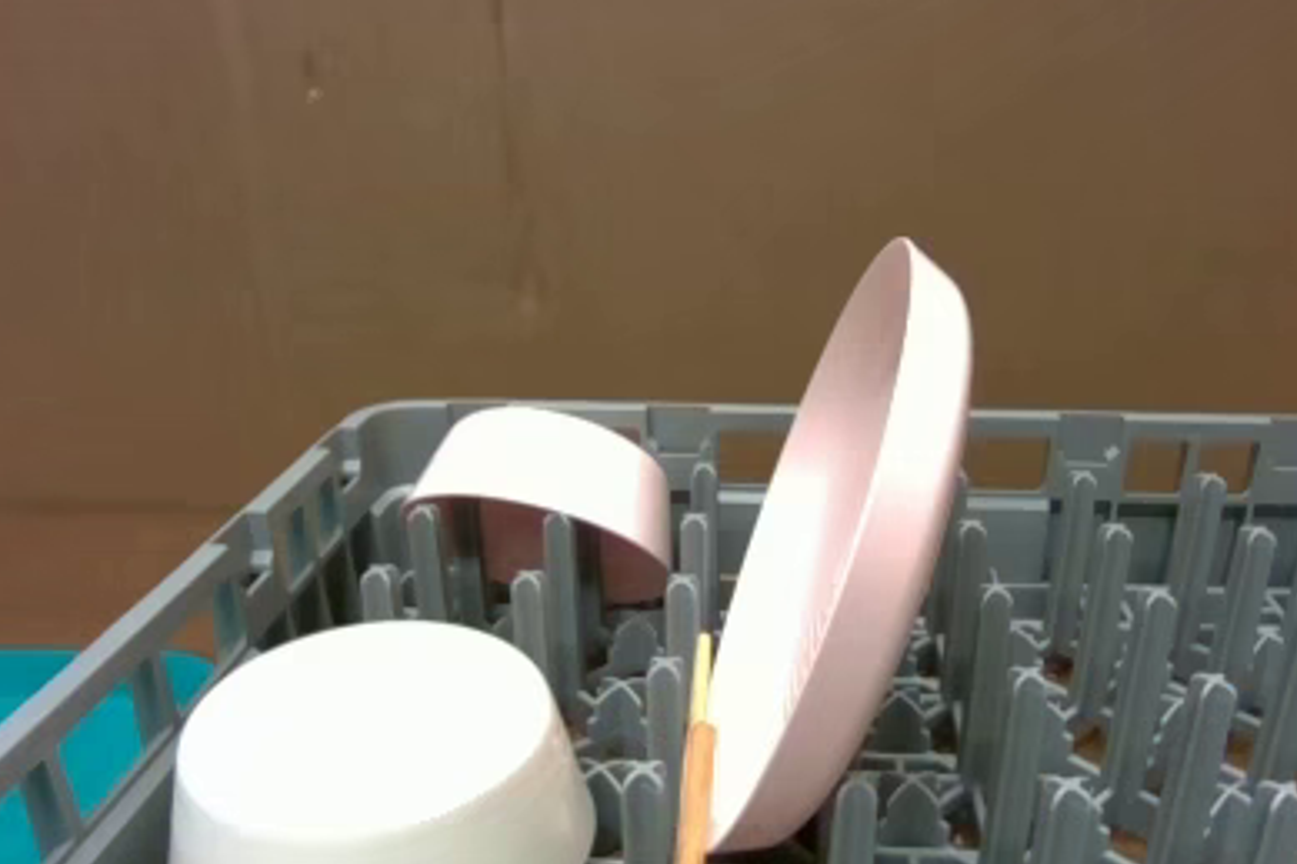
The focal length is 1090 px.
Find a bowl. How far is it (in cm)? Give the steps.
Location: (375, 782)
Endpoints: (175, 797), (588, 797)
Size in the image = 588 − 175 = 413 px
Physical size ≈ 10.6 cm
Depth = focal length × physical size ÷ size in the image = 1090 × 10.6 ÷ 413 = 28.0 cm
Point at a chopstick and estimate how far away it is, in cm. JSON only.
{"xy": [695, 808], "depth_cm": 29.5}
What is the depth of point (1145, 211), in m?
0.546
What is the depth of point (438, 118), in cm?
55.3
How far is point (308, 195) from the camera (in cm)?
57.5
